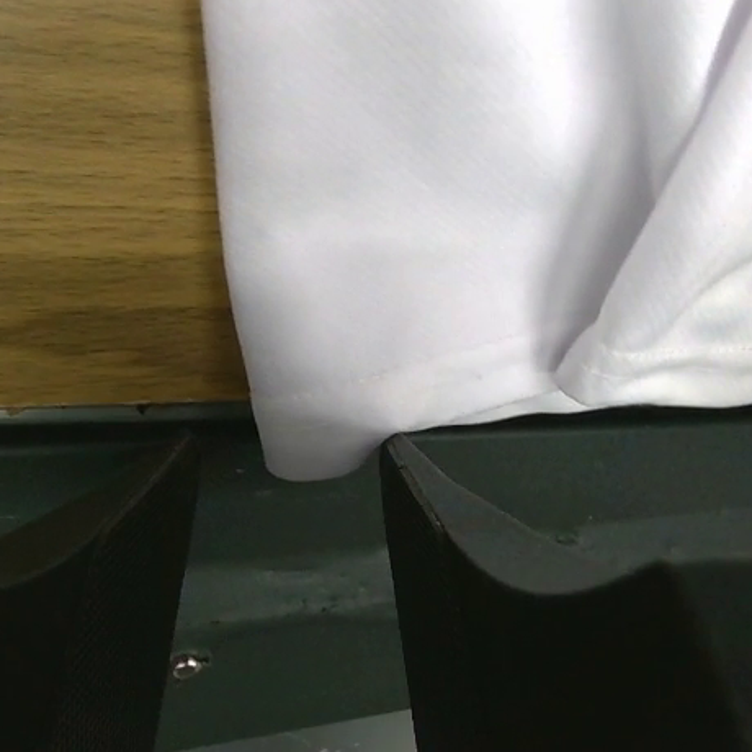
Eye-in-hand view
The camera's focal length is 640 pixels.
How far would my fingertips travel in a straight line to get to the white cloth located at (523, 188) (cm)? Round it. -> 8 centimeters
